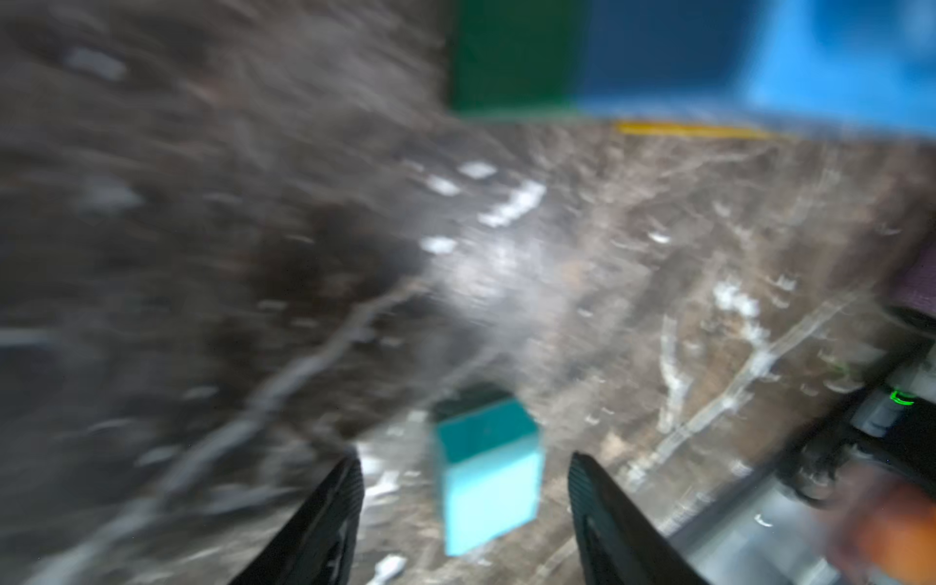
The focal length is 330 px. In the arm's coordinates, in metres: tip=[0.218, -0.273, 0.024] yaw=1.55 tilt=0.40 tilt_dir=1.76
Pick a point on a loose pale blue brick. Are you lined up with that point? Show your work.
Loose pale blue brick: pixel (488, 477)
Spot straight below the gripper: (460, 469)
Gap right in the image ≈ 0.005 m
Gap up in the image ≈ 0.001 m
Image right, in the arm's axes = (cos(yaw), sin(yaw)) = (cos(1.55), sin(1.55)) = (0.021, 1.000)
Image up, in the arm's axes = (-sin(yaw), cos(yaw)) = (-1.000, 0.021)
Move = gap right · image right + gap up · image up = 0.005 · (0.021, 1.000) + 0.001 · (-1.000, 0.021) = (-0.001, 0.005) m
New position = tip + move = (0.218, -0.273) + (-0.001, 0.005) = (0.217, -0.268) m
Length of the move = √((-0.001)² + 0.005²) = 0.005 m
Lined up (within 0.02 m)? 0.005 < 0.02, so yes
